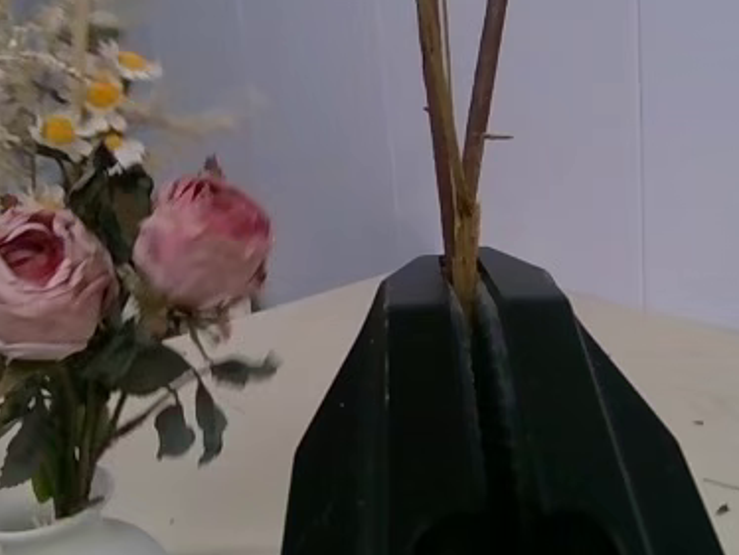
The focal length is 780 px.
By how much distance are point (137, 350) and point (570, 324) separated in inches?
7.96

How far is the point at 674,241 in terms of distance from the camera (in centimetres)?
72.3

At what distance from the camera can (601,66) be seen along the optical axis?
2.379 ft

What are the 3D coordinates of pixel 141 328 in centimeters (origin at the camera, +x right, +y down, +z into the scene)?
(-7.0, 1.6, 24.4)

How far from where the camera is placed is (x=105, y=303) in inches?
9.29

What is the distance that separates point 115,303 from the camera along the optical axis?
240 millimetres

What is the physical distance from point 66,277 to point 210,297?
41 mm

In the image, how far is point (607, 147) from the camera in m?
0.751

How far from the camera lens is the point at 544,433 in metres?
0.064

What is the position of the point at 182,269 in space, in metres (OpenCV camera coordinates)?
(-0.054, -0.003, 0.229)

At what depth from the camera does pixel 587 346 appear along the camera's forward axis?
2.80 inches

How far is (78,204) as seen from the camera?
24.4cm

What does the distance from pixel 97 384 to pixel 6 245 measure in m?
0.057

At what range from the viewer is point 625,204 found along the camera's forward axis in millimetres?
753

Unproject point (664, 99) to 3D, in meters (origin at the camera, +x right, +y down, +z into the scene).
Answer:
(0.267, -0.161, 0.688)
